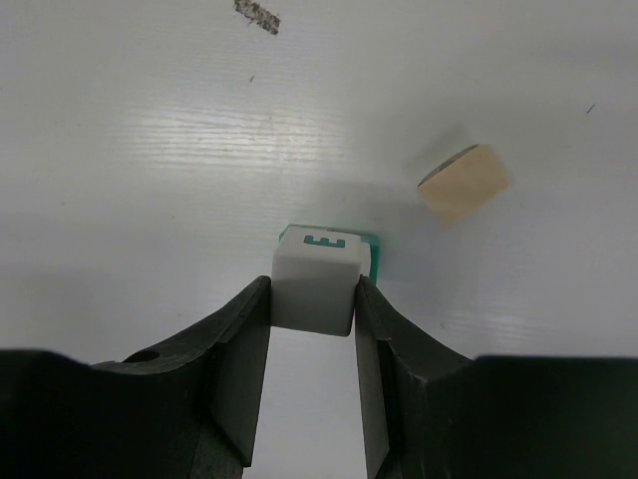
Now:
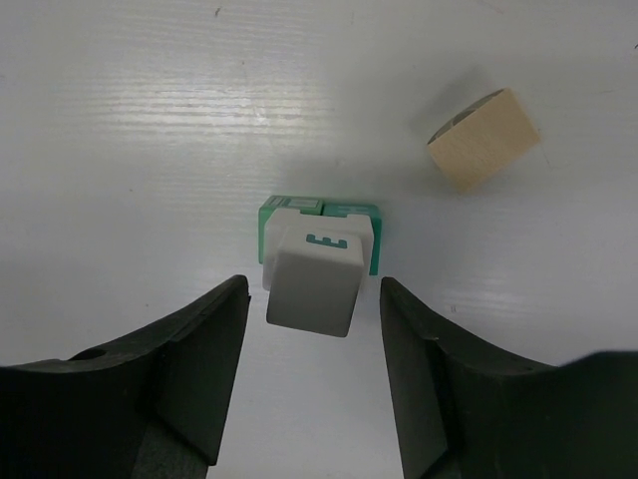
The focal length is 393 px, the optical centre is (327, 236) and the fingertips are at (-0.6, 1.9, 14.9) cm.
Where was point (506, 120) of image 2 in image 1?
[480, 169]
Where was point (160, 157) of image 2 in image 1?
[199, 190]
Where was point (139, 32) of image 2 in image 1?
[188, 92]
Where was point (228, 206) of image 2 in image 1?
[253, 232]
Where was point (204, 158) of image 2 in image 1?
[235, 192]
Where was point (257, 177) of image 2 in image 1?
[278, 209]
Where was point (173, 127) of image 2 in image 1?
[212, 167]
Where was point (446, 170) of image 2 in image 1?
[433, 208]
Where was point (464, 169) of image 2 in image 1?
[447, 207]
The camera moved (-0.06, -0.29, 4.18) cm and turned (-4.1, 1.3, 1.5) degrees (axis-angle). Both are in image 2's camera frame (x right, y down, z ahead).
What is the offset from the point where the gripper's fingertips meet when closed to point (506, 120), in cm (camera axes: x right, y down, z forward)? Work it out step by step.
Same point in image 1: (480, 169)
Lens distortion: small
Corrected for the turn = (480, 169) rotated by (4.1, -1.3, -1.5) degrees = (470, 136)
Parallax in x = 470 − 506 = -36 px
Pixels from centre = 470 − 327 = 143 px
Depth = (focal length × move right − pixels from centre × move ahead) ÷ parallax = (393 × (-0.06) − 143 × 4.18) ÷ (-36) = (-23.58 − 597.74) ÷ (-36) = -621.32 ÷ (-36) = 17.3 cm
Right of the camera = (x − centre x) × depth ÷ focal length = (506 − 327) × 17.3 ÷ 393 = 7.9 cm
Down from the camera = (y − centre y) × depth ÷ focal length = (120 − 236) × 17.3 ÷ 393 = -5.1 cm
Offset = (right, down, depth) − fingertips = (7.9, -5.1, 17.3) − (-0.6, 1.9, 14.9) = (8.5, -7.0, 2.4) cm
Between the fingers? no
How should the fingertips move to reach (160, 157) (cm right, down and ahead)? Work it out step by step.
Same point in image 1: (199, 190)
Lens distortion: small
Corrected for the turn = (199, 190) rotated by (4.1, -1.3, -1.5) degrees = (186, 164)
Parallax in x = 186 − 160 = 26 px
Pixels from centre = 186 − 327 = -141 px
Depth = (focal length × move right − pixels from centre × move ahead) ÷ parallax = (393 × (-0.06) − (-141) × 4.18) ÷ 26 = (-23.58 − (-589.38)) ÷ 26 = 565.8 ÷ 26 = 21.8 cm
Right of the camera = (x − centre x) × depth ÷ focal length = (160 − 327) × 21.8 ÷ 393 = -9.3 cm
Down from the camera = (y − centre y) × depth ÷ focal length = (157 − 236) × 21.8 ÷ 393 = -4.4 cm
Offset = (right, down, depth) − fingertips = (-9.3, -4.4, 21.8) − (-0.6, 1.9, 14.9) = (-8.7, -6.3, 6.9) cm
Between the fingers? no
